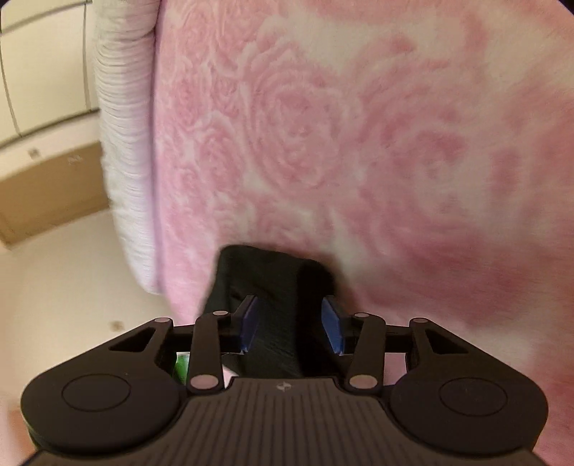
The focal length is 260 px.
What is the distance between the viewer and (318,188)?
16.9 centimetres

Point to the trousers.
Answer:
(266, 283)

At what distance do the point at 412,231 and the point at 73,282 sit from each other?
2.69 m

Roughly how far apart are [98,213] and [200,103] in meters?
2.70

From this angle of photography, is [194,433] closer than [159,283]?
Yes

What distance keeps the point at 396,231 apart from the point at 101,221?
2860 millimetres

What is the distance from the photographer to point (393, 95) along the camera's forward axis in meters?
0.10

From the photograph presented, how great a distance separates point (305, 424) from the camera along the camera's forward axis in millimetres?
44

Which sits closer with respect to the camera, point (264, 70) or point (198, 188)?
point (264, 70)

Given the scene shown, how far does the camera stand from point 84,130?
1544 millimetres

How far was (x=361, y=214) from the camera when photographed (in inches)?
5.63

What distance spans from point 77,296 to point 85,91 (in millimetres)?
1727

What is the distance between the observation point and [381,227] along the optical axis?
0.436 feet

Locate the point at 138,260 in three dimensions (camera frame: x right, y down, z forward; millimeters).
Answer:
(-735, 93, 1197)

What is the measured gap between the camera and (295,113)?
0.531 feet

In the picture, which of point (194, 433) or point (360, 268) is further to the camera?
point (360, 268)

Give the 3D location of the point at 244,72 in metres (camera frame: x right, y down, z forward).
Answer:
(-0.034, -0.144, 0.192)

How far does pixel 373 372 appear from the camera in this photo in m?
0.06
